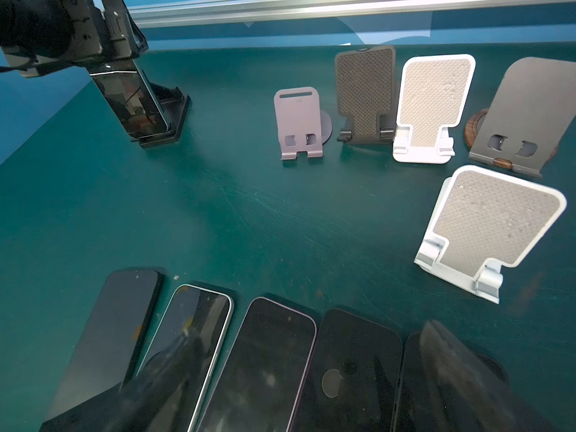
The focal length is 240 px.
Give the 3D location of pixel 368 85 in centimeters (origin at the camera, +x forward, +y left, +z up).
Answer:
(26.4, -9.3, 14.1)

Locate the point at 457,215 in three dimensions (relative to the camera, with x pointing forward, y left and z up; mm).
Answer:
(181, -133, 0)

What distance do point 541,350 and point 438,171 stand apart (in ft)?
0.576

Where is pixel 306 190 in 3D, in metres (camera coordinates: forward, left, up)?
(0.307, -0.025, 0.032)

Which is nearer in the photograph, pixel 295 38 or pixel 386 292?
pixel 386 292

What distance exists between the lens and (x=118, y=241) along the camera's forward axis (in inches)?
13.53

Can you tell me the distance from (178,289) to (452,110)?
0.347 metres

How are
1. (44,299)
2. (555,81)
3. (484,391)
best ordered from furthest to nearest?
1. (44,299)
2. (555,81)
3. (484,391)

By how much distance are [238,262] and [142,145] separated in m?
0.282

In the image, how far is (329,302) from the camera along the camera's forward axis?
9.45 inches

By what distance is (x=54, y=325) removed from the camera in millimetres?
307

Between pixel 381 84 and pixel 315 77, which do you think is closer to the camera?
pixel 381 84

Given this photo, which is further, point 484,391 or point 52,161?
point 52,161

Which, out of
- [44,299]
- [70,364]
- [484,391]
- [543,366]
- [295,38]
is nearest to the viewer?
[484,391]

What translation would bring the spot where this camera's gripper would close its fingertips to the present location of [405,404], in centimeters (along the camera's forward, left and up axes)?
(9.2, -8.4, -9.1)

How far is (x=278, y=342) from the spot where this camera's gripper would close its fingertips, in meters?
0.150

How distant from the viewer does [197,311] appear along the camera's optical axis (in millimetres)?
266

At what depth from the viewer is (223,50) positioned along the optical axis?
535 mm

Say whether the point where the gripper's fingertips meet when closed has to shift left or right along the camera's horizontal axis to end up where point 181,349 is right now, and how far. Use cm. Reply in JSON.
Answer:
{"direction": "left", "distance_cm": 4.2}

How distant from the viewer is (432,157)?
0.271 meters

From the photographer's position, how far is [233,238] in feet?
0.988

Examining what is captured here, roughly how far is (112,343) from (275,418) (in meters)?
0.183

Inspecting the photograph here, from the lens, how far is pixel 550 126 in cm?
21.3

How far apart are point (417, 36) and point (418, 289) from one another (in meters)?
0.402

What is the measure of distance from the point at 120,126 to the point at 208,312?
408 mm

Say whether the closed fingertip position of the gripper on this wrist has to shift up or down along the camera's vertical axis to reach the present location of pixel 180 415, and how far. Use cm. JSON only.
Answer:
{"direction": "down", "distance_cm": 1.9}

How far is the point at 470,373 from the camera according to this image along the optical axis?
6.8 cm
